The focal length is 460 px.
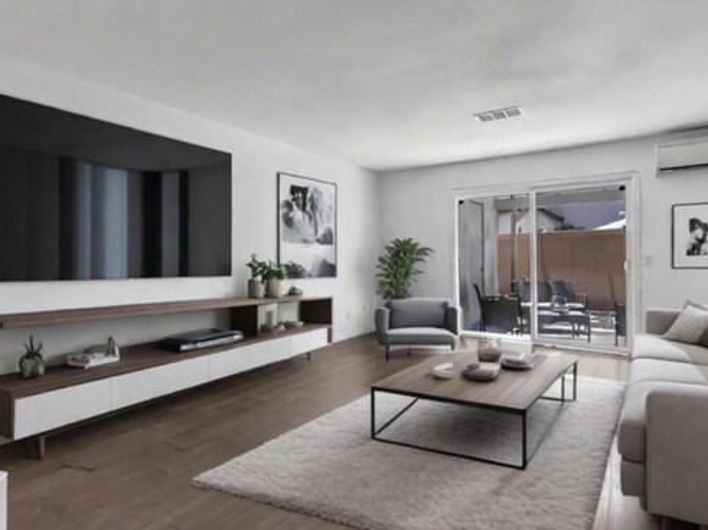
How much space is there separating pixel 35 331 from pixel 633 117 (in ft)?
17.9

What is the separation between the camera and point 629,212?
5.46 meters

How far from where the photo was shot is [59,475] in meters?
2.49

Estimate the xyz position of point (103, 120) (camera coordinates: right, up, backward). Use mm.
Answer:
(-1946, 1124, -3525)

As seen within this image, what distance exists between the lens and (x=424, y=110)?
4.24 m

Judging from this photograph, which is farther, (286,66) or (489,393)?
(286,66)

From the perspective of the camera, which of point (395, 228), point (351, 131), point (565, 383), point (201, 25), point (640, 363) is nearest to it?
point (201, 25)

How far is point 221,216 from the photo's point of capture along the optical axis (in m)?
4.53

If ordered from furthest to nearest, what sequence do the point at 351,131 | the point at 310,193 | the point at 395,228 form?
the point at 395,228
the point at 310,193
the point at 351,131

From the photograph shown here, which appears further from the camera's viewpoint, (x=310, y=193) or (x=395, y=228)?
(x=395, y=228)

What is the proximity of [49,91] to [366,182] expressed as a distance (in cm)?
451

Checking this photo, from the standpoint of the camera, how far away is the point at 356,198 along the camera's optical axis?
6.81 metres

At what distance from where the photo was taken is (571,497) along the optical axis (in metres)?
2.20

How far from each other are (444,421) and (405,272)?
3.69 metres

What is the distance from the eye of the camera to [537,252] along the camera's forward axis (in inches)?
242

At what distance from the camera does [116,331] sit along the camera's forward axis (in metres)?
3.67

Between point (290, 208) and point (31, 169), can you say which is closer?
point (31, 169)

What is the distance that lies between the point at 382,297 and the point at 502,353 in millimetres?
3570

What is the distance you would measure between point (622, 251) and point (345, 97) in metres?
3.97

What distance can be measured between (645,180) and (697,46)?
8.53 ft

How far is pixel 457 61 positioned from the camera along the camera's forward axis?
3190mm

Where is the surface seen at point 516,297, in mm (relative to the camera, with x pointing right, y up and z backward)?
(2212, -438, -6308)

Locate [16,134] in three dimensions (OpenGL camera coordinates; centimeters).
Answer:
(-220, 85, -296)
